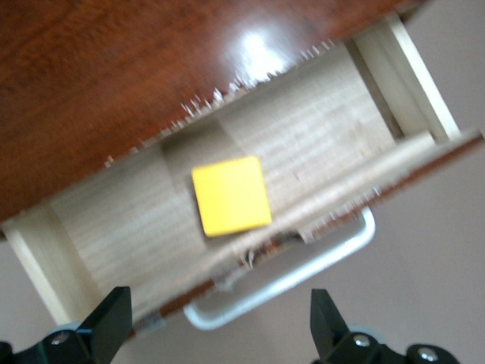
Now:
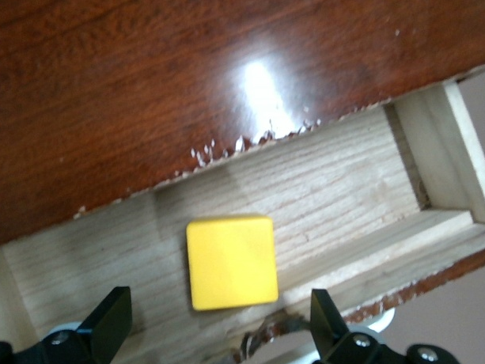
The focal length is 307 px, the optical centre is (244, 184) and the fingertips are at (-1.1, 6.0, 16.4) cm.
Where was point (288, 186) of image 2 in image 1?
[275, 136]
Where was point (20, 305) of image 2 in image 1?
[76, 256]
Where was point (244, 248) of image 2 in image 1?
[239, 184]
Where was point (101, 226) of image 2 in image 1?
[129, 188]
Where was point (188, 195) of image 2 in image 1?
[193, 154]
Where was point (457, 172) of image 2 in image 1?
[416, 101]
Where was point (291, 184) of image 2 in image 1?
[278, 134]
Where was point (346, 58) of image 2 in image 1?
[293, 17]
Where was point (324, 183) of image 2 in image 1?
[307, 130]
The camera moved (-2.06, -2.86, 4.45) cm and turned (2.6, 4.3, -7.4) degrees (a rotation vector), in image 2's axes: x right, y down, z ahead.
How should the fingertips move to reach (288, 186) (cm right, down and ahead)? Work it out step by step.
Same point in image 1: (275, 136)
Lens distortion: small
Corrected for the turn = (275, 136) rotated by (-2.6, -4.3, 7.4) degrees = (257, 153)
Shift in y = 153 − 186 = -33 px
Pixels from centre = 153 − 184 = -31 px
Depth = (focal length × move down − pixels from centre × move ahead) / shift = (307 × (-2.86) − (-31) × 4.45) / (-33) = (-878.02 − (-137.95)) / (-33) = -740.07 / (-33) = 22.4 cm
Right of the camera = (x − centre x) × depth / focal length = (288 − 244) × 22.4 / 307 = 3.2 cm
Down from the camera = (y − centre y) × depth / focal length = (186 − 184) × 22.4 / 307 = 0.1 cm
Offset = (right, down, depth) − fingertips = (3.2, 0.1, 22.4) − (-1.1, 6.0, 16.4) = (4.3, -5.9, 6.0) cm
Between the fingers? no
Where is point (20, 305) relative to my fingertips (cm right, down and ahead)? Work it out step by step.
Same point in image 1: (76, 256)
Lens distortion: small
Corrected for the turn = (76, 256) rotated by (-2.6, -4.3, 7.4) degrees = (33, 249)
Shift in y = 249 − 305 = -56 px
Pixels from centre = 249 − 184 = 65 px
Depth = (focal length × move down − pixels from centre × move ahead) / shift = (307 × (-2.86) − 65 × 4.45) / (-56) = (-878.02 − 289.25) / (-56) = -1167.27 / (-56) = 20.8 cm
Right of the camera ≈ -15.3 cm
Down from the camera ≈ 8.3 cm
Offset = (right, down, depth) − fingertips = (-15.3, 8.3, 20.8) − (-1.1, 6.0, 16.4) = (-14.2, 2.3, 4.4) cm
Between the fingers? no
